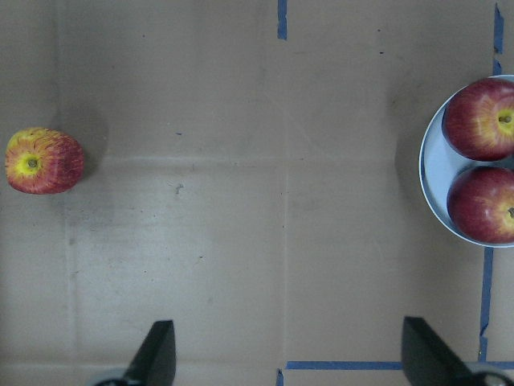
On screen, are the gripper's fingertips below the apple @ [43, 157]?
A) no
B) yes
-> B
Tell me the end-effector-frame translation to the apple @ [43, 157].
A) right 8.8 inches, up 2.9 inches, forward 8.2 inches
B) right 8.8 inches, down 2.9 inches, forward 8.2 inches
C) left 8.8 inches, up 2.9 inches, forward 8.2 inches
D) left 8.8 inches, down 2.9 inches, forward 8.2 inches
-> C
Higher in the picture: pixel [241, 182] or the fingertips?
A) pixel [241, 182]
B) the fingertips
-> A
